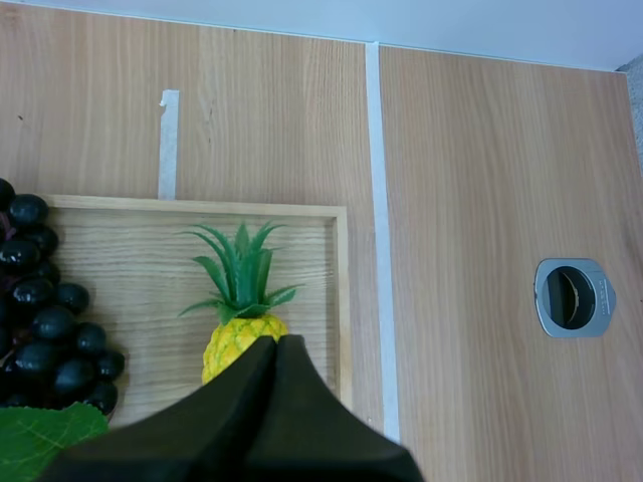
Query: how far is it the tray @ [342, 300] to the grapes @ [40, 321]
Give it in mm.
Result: 181
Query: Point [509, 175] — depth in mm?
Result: 347
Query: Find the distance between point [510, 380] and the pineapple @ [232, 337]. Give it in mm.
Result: 234
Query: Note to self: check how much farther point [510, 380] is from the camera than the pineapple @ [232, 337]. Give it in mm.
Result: 94
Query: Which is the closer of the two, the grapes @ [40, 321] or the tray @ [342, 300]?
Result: grapes
